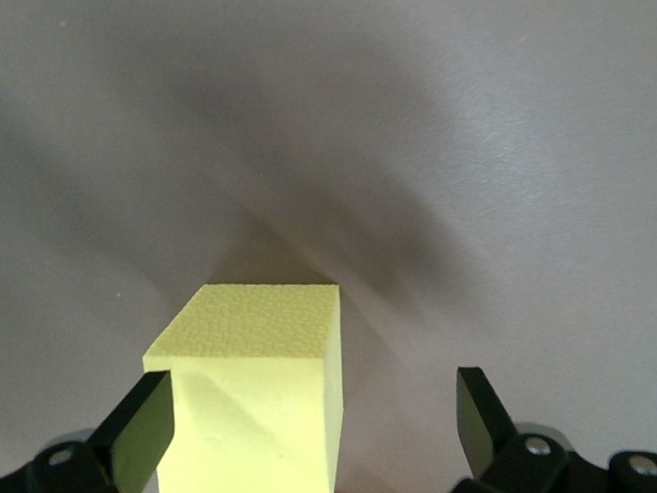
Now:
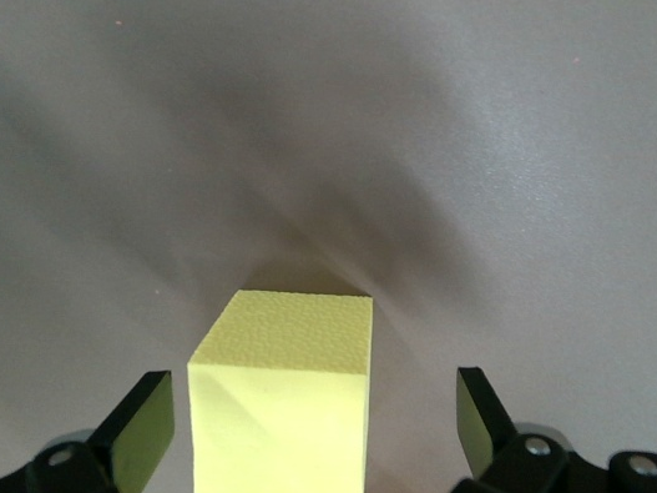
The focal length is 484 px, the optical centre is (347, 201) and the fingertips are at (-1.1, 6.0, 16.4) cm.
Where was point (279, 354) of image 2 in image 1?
[236, 343]
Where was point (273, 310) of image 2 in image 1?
[236, 301]
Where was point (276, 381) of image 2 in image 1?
[230, 369]
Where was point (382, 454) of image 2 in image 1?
[355, 449]
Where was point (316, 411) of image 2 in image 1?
[273, 399]
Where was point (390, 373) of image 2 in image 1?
[365, 367]
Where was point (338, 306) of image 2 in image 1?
[302, 294]
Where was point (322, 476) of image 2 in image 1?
[282, 467]
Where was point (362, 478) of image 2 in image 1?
[330, 470]
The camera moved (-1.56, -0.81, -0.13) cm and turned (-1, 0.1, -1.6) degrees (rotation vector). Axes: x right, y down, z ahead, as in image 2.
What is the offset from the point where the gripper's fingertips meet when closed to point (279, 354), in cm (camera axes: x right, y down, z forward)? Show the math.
In image 1: (236, 343)
Lens distortion: small
With the camera's turn undone = (236, 343) rotated by (1, -0.1, 1.6) degrees = (232, 331)
Disparity in x = 232 − 279 = -47 px
Pixels from centre = 232 − 347 = -115 px
Depth = (focal length × move right − pixels from centre × move ahead) / disparity = (484 × (-1.56) − (-115) × (-0.13)) / (-47) = (-755.04 − 14.95) / (-47) = -769.99 / (-47) = 16.4 cm
Right of the camera = (x − centre x) × depth / focal length = (279 − 347) × 16.4 / 484 = -2.3 cm
Down from the camera = (y − centre y) × depth / focal length = (354 − 201) × 16.4 / 484 = 5.2 cm
From the fingertips = (right, down, depth) − fingertips = (-2.3, 5.2, 16.4) − (-1.1, 6.0, 16.4) = (-1.2, -0.8, 0.0) cm
Between the fingers? yes
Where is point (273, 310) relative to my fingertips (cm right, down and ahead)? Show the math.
In image 1: (236, 301)
Lens distortion: small
With the camera's turn undone = (236, 301) rotated by (1, -0.1, 1.6) degrees = (233, 289)
Disparity in x = 233 − 273 = -40 px
Pixels from centre = 233 − 347 = -114 px
Depth = (focal length × move right − pixels from centre × move ahead) / disparity = (484 × (-1.56) − (-114) × (-0.13)) / (-40) = (-755.04 − 14.82) / (-40) = -769.86 / (-40) = 19.2 cm
Right of the camera = (x − centre x) × depth / focal length = (273 − 347) × 19.2 / 484 = -2.9 cm
Down from the camera = (y − centre y) × depth / focal length = (310 − 201) × 19.2 / 484 = 4.3 cm
From the fingertips = (right, down, depth) − fingertips = (-2.9, 4.3, 19.2) − (-1.1, 6.0, 16.4) = (-1.8, -1.7, 2.8) cm
Between the fingers? no
